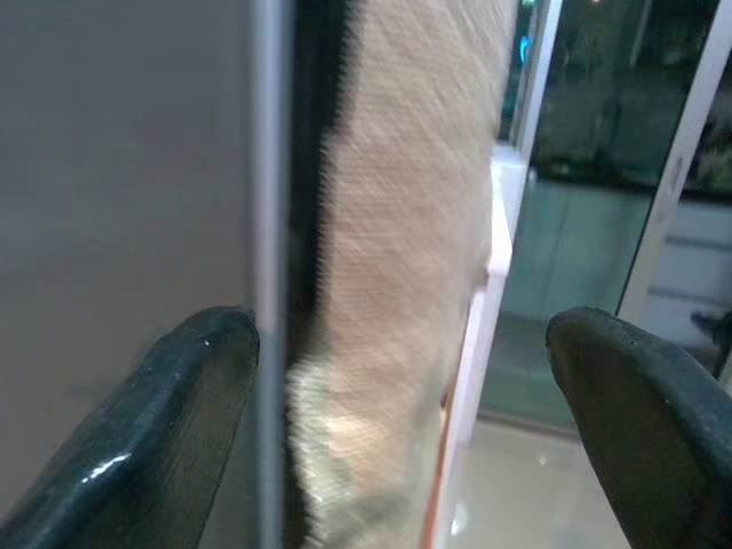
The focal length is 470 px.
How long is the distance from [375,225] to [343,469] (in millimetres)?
77

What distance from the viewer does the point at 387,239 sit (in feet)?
0.420

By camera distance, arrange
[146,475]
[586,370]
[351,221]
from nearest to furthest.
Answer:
[146,475] → [586,370] → [351,221]

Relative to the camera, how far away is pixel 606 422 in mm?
80

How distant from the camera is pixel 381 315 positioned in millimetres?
136

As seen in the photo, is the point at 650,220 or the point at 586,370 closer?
the point at 586,370

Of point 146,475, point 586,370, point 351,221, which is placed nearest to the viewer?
point 146,475

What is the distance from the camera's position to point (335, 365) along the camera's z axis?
131 mm

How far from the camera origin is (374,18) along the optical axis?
0.105 metres

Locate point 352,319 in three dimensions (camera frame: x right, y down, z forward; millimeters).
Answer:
(-4, 12, 130)

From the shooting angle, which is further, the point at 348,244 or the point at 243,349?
the point at 348,244

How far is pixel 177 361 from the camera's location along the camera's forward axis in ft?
0.228

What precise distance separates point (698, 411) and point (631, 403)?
1.2 centimetres

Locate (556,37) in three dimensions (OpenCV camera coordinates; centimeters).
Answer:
(40.0, -51.2, 99.0)

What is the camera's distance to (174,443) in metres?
0.063

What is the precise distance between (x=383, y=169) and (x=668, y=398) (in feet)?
0.263

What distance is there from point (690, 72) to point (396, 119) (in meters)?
1.211

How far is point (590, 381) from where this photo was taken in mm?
85

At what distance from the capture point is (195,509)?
0.072m

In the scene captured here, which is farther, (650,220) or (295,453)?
(650,220)

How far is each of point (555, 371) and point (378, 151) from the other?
0.066 metres

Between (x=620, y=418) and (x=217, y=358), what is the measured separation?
66 millimetres

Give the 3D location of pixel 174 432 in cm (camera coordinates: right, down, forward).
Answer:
(-2.6, 2.1, 6.3)
